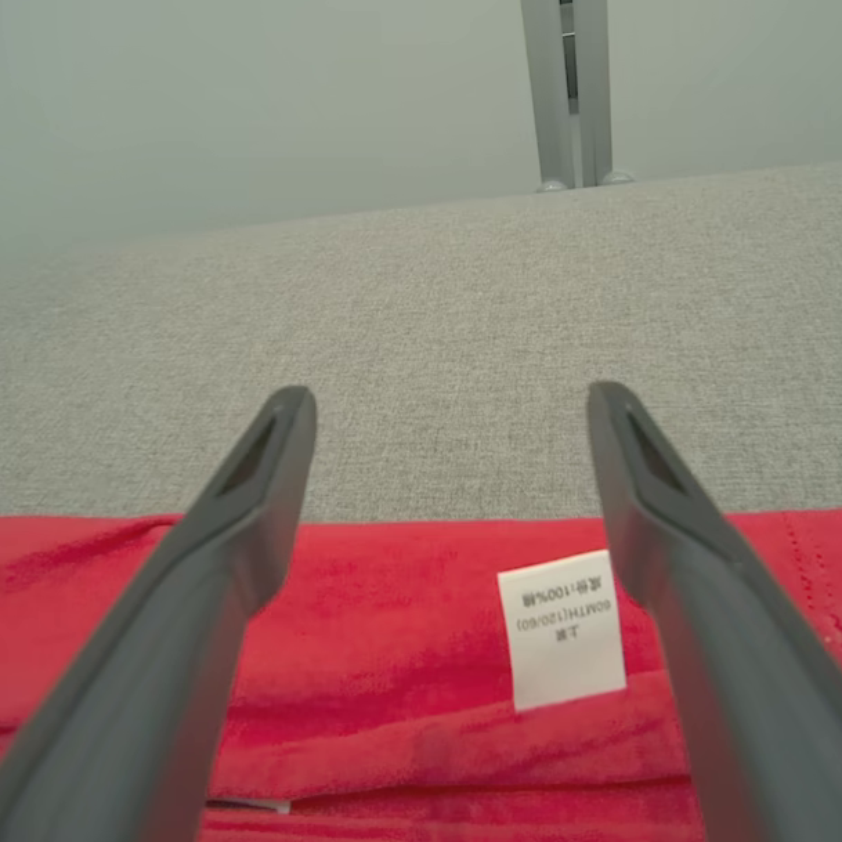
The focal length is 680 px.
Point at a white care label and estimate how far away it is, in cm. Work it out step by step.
Pixel: (557, 596)
Edge pixels: (553, 562), (572, 698)
Span in the image = √((572 − 553)² + (698 − 562)²) = 137 px
True span ≈ 3.1 cm
Depth = focal length × true span ÷ span in the image = 680 × 3.1 ÷ 137 = 15.4 cm
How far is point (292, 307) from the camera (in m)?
0.357
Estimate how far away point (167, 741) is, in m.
0.061
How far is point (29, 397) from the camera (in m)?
0.340
